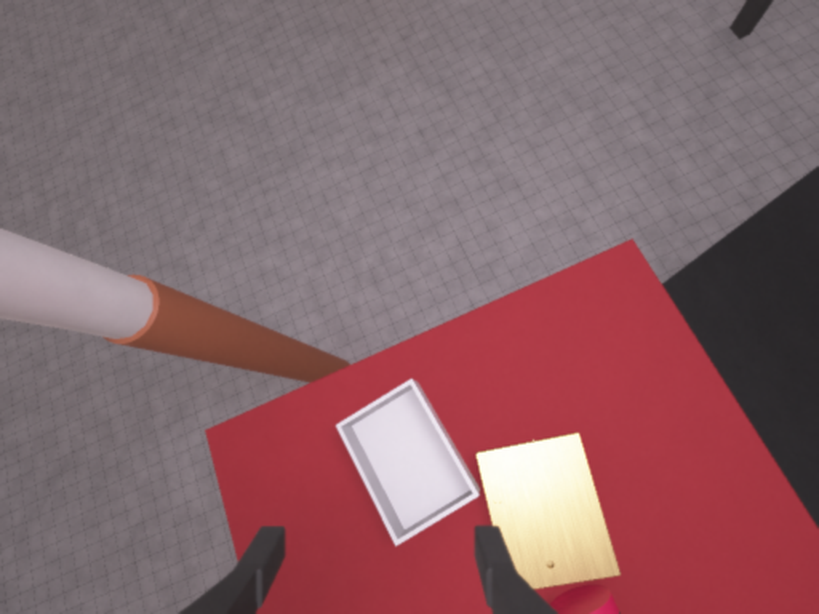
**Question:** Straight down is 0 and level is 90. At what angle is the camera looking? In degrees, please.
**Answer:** 17°

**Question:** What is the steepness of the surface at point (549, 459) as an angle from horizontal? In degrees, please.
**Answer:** 0°

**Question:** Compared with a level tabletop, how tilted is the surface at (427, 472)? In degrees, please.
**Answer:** 0°

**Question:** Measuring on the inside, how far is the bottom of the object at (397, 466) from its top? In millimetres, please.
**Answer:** 38 millimeters

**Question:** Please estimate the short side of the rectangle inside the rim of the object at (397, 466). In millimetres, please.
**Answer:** 83 millimeters

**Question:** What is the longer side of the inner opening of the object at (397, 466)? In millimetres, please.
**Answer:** 117 millimeters

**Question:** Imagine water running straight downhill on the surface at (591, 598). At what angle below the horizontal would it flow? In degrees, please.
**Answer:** 90°

